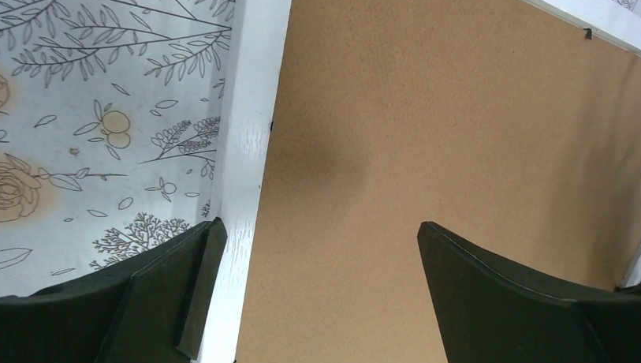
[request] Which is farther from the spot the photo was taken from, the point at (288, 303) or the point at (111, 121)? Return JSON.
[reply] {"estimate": "point at (288, 303)"}
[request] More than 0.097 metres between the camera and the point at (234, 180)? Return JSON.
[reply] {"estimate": true}
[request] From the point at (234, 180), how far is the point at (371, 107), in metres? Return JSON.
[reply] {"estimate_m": 0.08}
